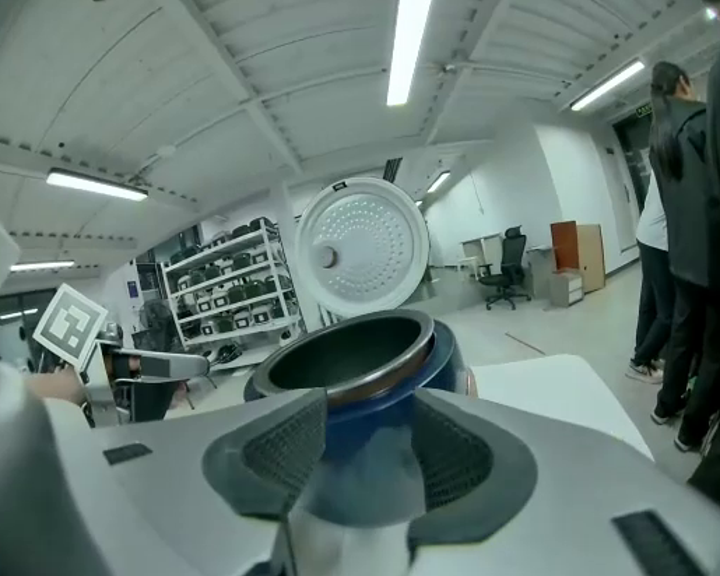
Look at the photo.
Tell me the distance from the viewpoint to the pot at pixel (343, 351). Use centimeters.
26.5
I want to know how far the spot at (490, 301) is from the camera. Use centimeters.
273.1
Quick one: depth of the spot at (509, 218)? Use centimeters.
294.6
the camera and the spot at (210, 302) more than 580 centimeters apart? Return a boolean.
False
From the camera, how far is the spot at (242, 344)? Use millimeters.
3207
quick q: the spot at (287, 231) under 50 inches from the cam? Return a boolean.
False
